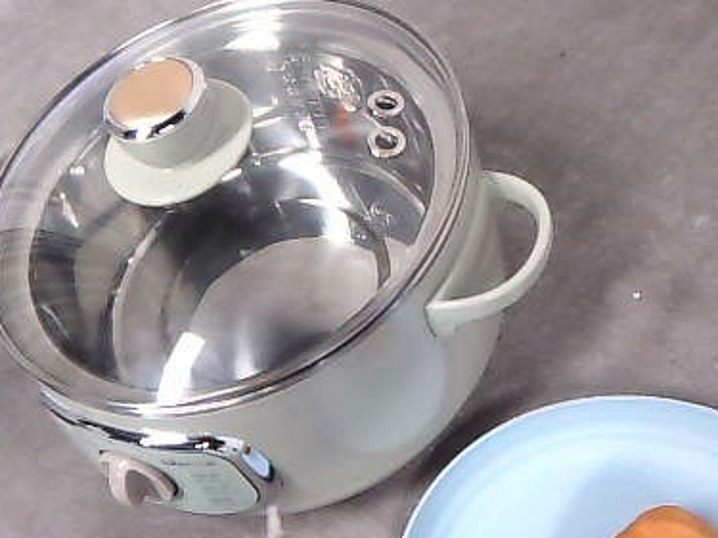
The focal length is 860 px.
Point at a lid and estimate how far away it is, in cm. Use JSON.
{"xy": [182, 255], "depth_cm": 51.9}
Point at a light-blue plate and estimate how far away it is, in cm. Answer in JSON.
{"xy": [506, 537], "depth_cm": 41.2}
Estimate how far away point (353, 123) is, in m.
0.450
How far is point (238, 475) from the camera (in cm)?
38.5
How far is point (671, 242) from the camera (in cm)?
46.3
